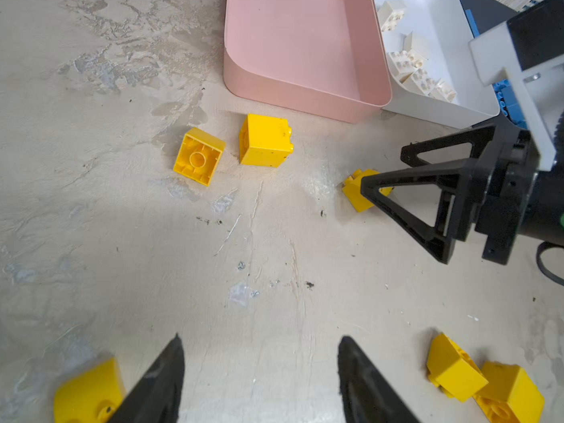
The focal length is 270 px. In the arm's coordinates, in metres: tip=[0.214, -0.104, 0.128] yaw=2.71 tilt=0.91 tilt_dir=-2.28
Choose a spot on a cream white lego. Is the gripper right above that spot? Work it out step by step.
Cream white lego: pixel (392, 11)
Where the gripper would land: (206, 332)
Offset right in the picture ≈ 0.222 m
Offset up in the picture ≈ 0.366 m
Picture right, in the arm's axes = (cos(yaw), sin(yaw)) = (cos(2.71), sin(2.71)) = (-0.908, 0.418)
Picture up, in the arm's axes = (-sin(yaw), cos(yaw)) = (-0.418, -0.908)
Move = offset right × picture right + offset up × picture up = 0.222 × (-0.908, 0.418) + 0.366 × (-0.418, -0.908) = (-0.355, -0.240) m
Target = tip + move = (0.214, -0.104) + (-0.355, -0.240) = (-0.141, -0.344) m
Distance to move = √((-0.355)² + (-0.240)²) = 0.429 m
Lined up (within 0.02 m)? 0.429 ≥ 0.02, so no
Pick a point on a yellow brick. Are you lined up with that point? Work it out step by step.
Yellow brick: pixel (266, 146)
Where the gripper would land: (206, 332)
Offset right in the picture ≈ 0.036 m
Offset up in the picture ≈ 0.134 m
Picture right, in the arm's axes = (cos(yaw), sin(yaw)) = (cos(2.71), sin(2.71)) = (-0.908, 0.418)
Picture up, in the arm's axes = (-sin(yaw), cos(yaw)) = (-0.418, -0.908)
Move = offset right × picture right + offset up × picture up = 0.036 × (-0.908, 0.418) + 0.134 × (-0.418, -0.908) = (-0.089, -0.107) m
Target = tip + move = (0.214, -0.104) + (-0.089, -0.107) = (0.125, -0.211) m
Distance to move = √((-0.089)² + (-0.107)²) = 0.139 m
Lined up (within 0.02 m)? 0.139 ≥ 0.02, so no
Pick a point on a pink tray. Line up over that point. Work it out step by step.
Pink tray: pixel (304, 43)
Where the gripper would land: (206, 332)
Offset right in the picture ≈ 0.098 m
Offset up in the picture ≈ 0.299 m
Picture right, in the arm's axes = (cos(yaw), sin(yaw)) = (cos(2.71), sin(2.71)) = (-0.908, 0.418)
Picture up, in the arm's axes = (-sin(yaw), cos(yaw)) = (-0.418, -0.908)
Move = offset right × picture right + offset up × picture up = 0.098 × (-0.908, 0.418) + 0.299 × (-0.418, -0.908) = (-0.214, -0.231) m
Target = tip + move = (0.214, -0.104) + (-0.214, -0.231) = (0.000, -0.335) m
Distance to move = √((-0.214)² + (-0.231)²) = 0.315 m
Lined up before the move (within 0.02 m)? 0.315 ≥ 0.02, so no
